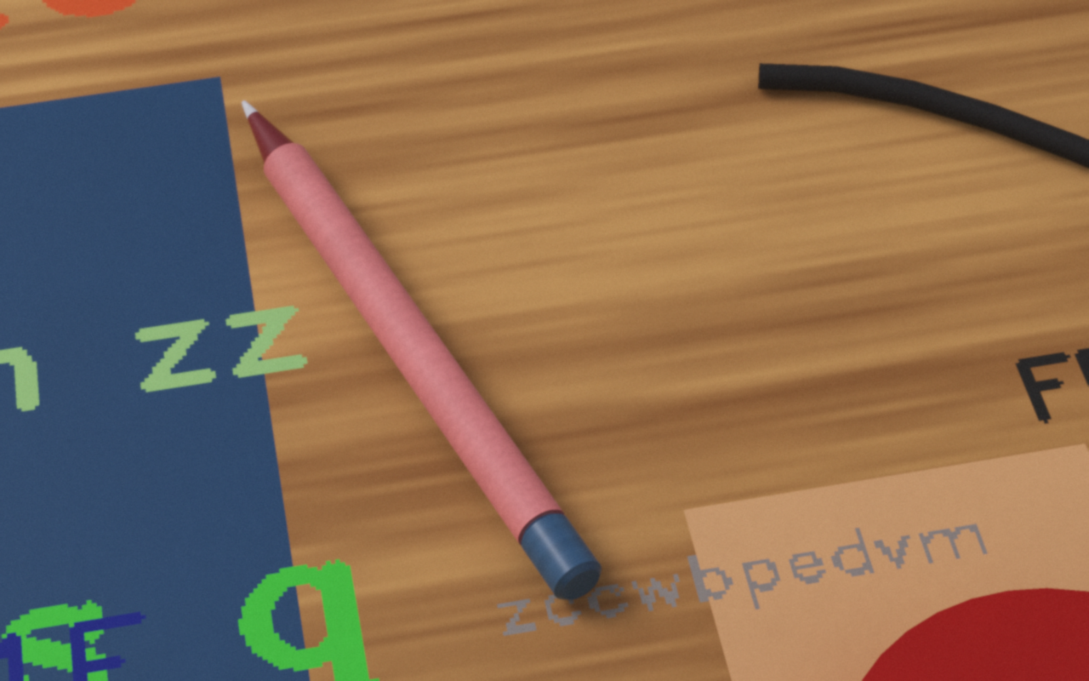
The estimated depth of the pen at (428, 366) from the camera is 40.1 cm.
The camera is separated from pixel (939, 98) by 44.6 cm.
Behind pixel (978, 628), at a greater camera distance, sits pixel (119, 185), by 8.7 cm.
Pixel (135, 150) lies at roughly 44.7 cm from the camera.
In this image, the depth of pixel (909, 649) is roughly 35.2 cm.
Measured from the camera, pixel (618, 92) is 45.5 cm away.
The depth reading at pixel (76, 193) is 44.0 cm.
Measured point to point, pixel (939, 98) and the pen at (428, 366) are 11.6 cm apart.
